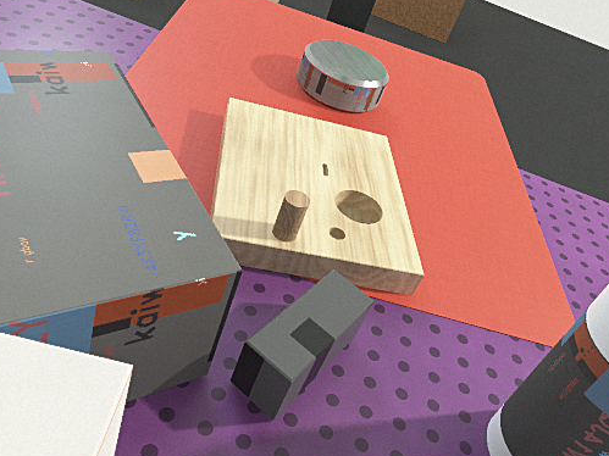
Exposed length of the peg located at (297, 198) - 2.8 centimeters
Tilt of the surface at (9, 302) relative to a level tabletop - 0°
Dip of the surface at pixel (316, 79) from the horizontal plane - 90°
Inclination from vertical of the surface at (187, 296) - 0°
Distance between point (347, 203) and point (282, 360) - 17.0 centimeters
